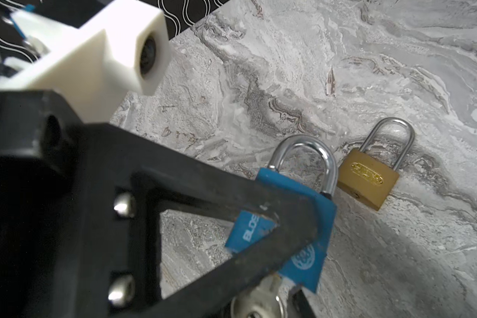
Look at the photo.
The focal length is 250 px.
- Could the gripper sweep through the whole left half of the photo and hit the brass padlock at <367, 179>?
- No.
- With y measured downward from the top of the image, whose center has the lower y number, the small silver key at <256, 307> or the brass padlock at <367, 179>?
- The brass padlock.
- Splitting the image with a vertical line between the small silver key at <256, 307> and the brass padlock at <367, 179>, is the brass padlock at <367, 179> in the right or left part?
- Right.
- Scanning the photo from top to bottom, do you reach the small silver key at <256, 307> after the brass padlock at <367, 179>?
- Yes.
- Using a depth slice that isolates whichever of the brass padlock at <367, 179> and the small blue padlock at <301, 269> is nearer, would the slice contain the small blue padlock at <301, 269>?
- Yes.
